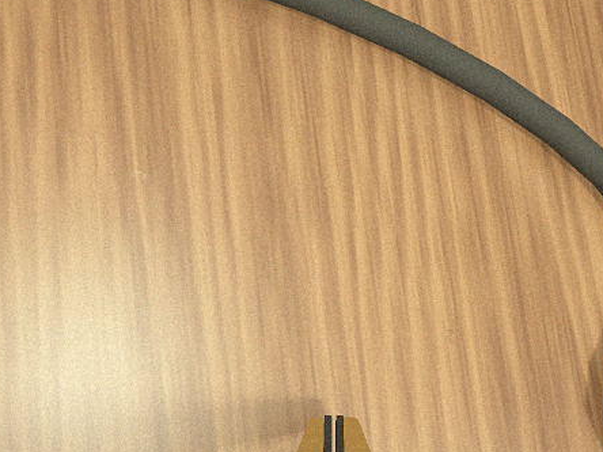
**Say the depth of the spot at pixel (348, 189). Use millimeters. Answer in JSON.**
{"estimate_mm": 140}

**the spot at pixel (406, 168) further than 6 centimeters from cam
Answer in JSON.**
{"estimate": true}

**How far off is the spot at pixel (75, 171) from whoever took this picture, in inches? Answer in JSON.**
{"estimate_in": 5.0}

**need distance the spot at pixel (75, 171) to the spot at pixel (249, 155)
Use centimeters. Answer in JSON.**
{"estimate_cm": 2.9}

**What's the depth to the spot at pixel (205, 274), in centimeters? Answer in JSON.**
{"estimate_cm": 12.9}

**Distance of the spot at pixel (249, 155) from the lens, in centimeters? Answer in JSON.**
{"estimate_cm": 13.5}

